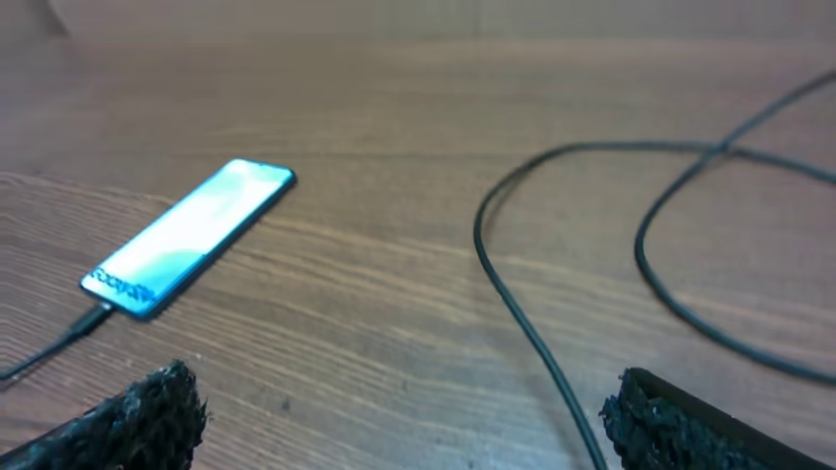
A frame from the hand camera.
With the gripper as reference, the phone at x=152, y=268 sits to the left.
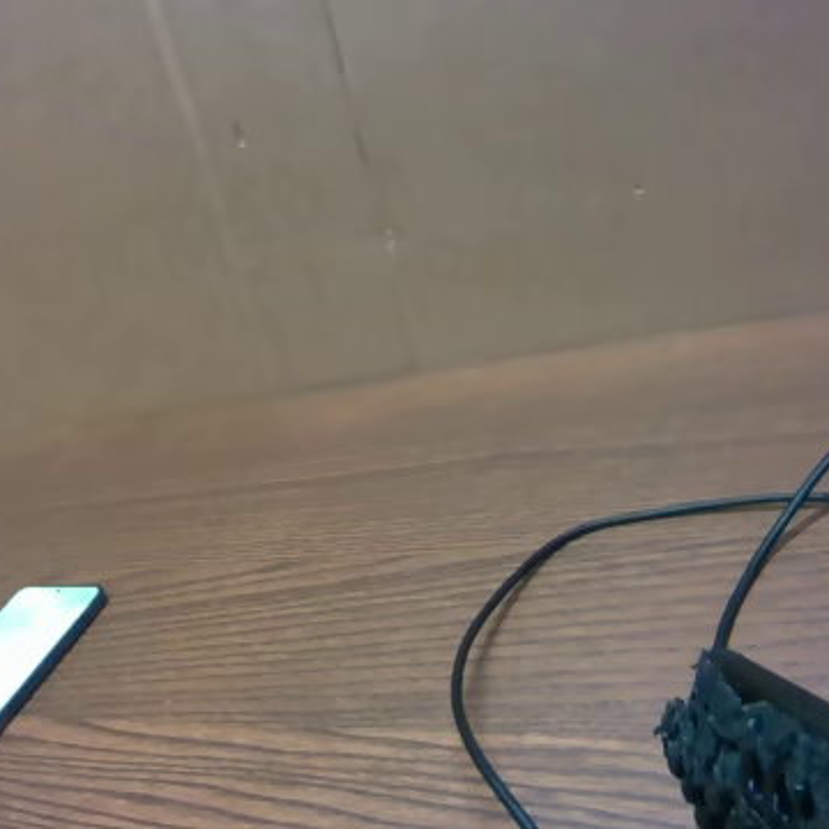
With the gripper as reference, the phone sits to the left.
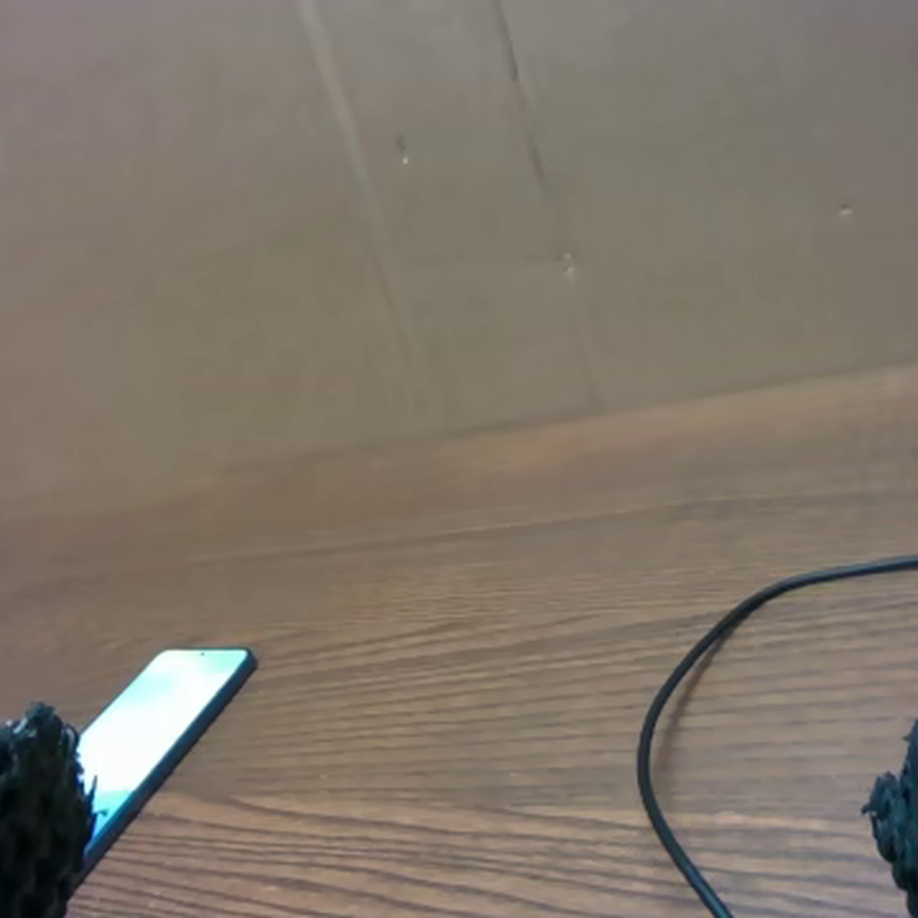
With the gripper as reference, the phone sits to the left.
